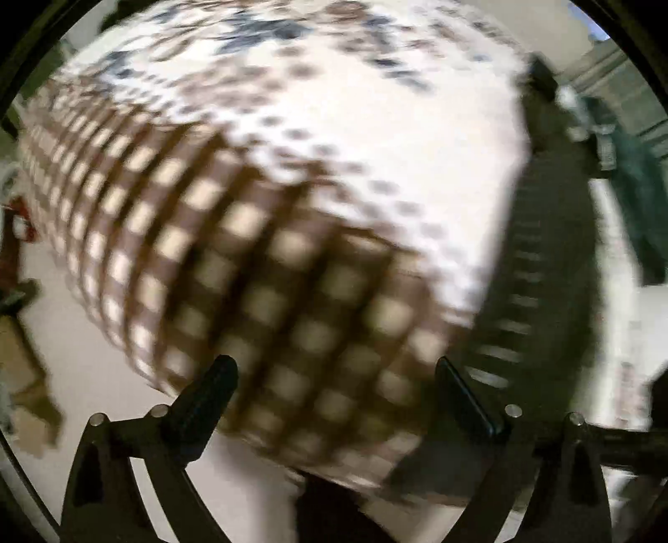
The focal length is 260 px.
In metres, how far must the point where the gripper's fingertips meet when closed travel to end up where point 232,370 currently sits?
0.054

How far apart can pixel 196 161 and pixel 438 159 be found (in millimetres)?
170

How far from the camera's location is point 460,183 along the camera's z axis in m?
0.174

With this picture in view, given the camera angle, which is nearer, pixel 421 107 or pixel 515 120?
pixel 421 107

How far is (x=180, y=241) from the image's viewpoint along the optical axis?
0.116 m

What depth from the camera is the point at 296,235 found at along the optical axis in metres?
0.132

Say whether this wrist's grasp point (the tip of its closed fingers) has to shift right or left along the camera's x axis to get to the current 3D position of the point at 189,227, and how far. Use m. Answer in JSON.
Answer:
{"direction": "left", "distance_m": 0.077}

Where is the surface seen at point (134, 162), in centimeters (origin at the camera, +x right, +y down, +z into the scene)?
(-12.7, -7.7, 11.2)

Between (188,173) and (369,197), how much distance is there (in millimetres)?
110

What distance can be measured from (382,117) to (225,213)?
5.29 inches

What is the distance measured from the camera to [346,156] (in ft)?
0.493

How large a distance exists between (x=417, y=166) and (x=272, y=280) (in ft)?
0.423

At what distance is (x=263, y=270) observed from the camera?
126 mm

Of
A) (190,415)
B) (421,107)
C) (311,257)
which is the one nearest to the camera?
(190,415)

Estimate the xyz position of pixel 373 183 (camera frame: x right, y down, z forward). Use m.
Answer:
(0.025, -0.064, 0.153)

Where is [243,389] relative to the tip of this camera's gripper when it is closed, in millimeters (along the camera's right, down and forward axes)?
(-47, 20, -12)

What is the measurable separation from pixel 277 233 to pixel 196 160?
0.070 meters

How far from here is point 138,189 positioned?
0.364 feet

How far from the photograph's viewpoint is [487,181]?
185 millimetres

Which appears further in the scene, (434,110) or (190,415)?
(434,110)

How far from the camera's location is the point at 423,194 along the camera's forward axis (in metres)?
0.163

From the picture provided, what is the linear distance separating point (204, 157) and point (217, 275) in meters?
0.073

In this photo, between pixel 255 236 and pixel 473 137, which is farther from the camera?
pixel 473 137

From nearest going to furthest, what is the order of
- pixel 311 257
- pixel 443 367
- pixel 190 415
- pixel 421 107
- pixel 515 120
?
pixel 190 415 → pixel 443 367 → pixel 311 257 → pixel 421 107 → pixel 515 120

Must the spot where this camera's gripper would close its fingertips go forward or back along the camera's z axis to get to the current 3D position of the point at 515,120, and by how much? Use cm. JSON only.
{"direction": "forward", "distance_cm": 9.7}

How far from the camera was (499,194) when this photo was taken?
188 mm

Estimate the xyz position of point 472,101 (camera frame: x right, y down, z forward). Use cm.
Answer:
(15.6, -20.5, 20.4)
